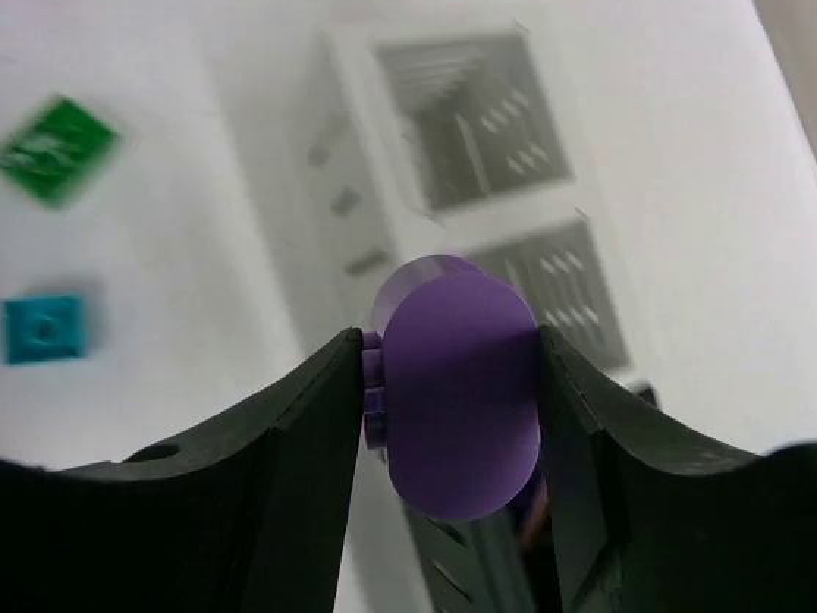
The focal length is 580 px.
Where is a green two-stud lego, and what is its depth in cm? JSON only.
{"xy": [63, 144], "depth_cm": 28.0}
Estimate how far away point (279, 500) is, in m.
0.08
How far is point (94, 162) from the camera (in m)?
0.28
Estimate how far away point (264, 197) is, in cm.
33.6
